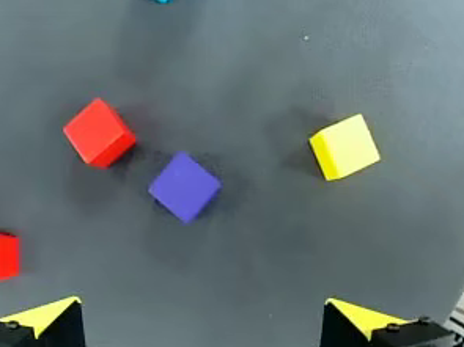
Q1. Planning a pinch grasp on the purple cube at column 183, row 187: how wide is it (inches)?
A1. 1.2 inches.

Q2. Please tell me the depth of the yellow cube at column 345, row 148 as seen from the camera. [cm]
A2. 17.6 centimetres.

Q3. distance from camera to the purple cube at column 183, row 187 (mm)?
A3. 184 millimetres.

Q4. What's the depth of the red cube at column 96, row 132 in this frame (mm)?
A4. 190 millimetres.

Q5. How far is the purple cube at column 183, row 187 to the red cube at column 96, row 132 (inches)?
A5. 2.4 inches.

